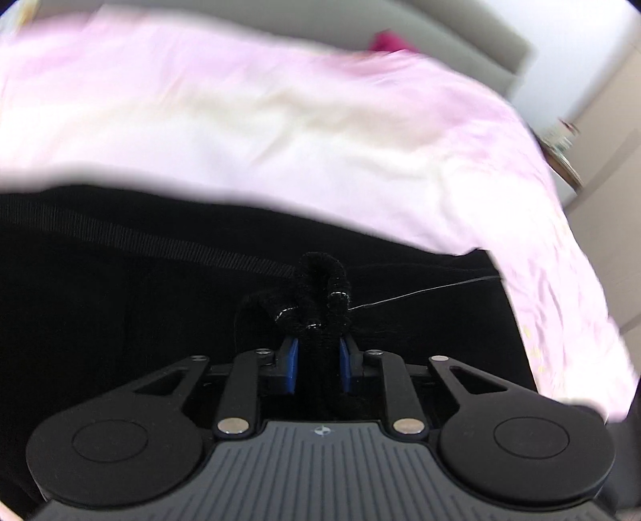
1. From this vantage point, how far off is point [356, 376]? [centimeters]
9.6
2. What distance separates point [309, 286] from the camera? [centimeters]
14.8
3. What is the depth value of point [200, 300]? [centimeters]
18.6
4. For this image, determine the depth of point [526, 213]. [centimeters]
52.6
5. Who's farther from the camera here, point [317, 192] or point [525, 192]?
point [525, 192]
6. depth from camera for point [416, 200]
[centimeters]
38.0
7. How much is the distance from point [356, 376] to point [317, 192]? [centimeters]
23.2
